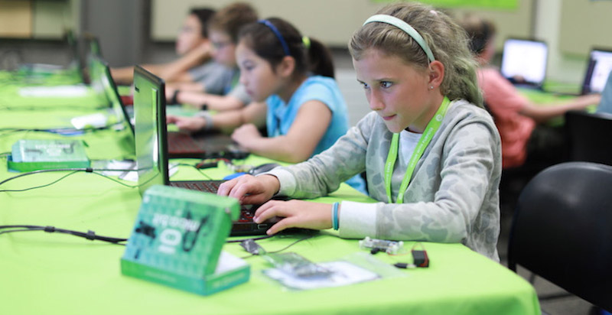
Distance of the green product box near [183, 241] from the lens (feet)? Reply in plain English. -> 3.9ft from the camera.
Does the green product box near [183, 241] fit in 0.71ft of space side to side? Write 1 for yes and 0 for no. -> 1
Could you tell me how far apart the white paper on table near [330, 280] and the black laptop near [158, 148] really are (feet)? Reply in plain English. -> Close to 1.2ft.
